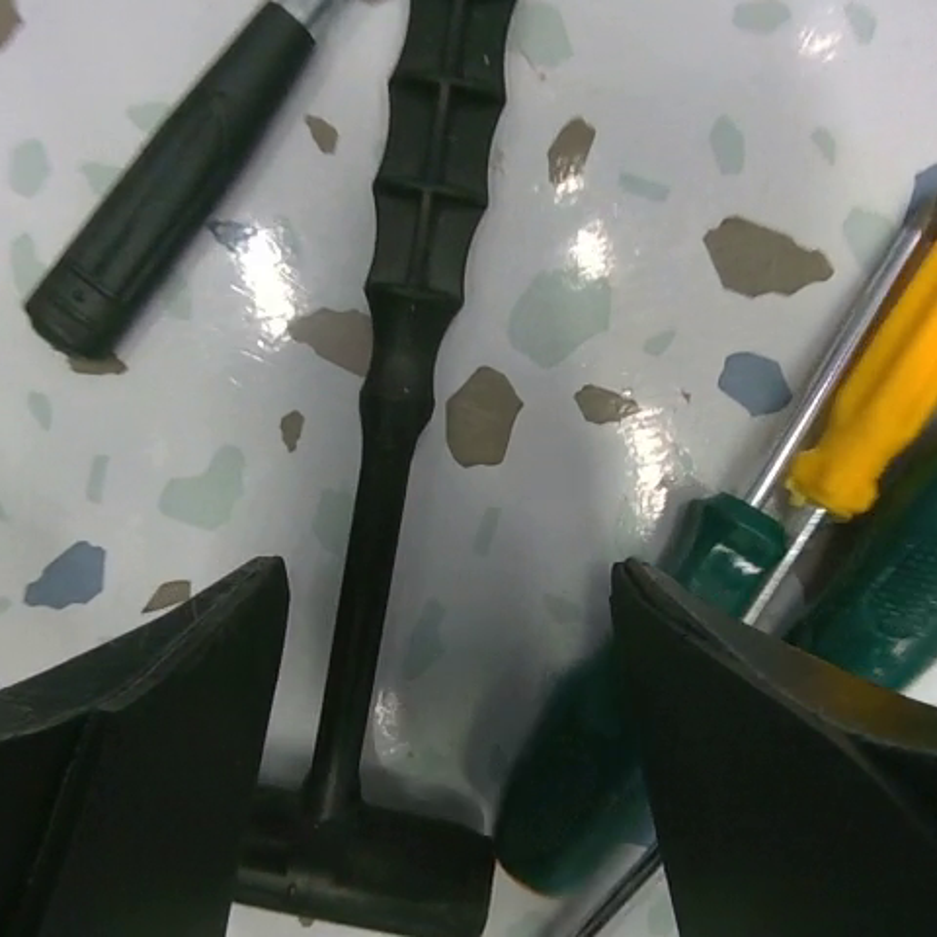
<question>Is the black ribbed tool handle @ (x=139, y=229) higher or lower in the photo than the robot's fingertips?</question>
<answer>higher</answer>
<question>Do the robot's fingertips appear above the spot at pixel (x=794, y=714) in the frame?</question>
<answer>yes</answer>
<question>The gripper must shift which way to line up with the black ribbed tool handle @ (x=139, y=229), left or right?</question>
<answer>left</answer>
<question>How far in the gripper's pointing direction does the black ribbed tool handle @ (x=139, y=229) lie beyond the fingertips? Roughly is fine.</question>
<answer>approx. 54 mm</answer>
